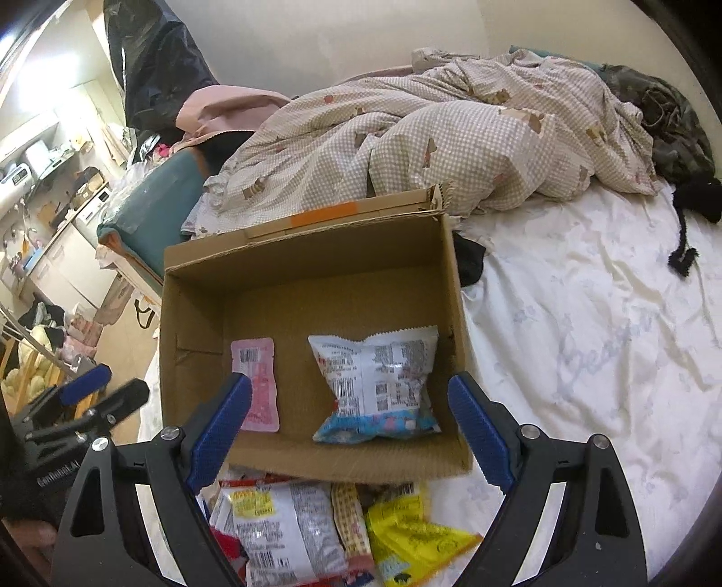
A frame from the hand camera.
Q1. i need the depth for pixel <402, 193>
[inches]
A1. 14.0 inches.

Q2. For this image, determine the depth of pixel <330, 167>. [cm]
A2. 46.2 centimeters.

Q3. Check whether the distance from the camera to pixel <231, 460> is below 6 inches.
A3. No.

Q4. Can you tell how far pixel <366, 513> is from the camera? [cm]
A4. 18.6 centimeters.

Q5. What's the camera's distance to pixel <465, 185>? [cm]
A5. 33.7 centimeters.

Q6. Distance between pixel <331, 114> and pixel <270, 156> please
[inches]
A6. 7.3 inches.

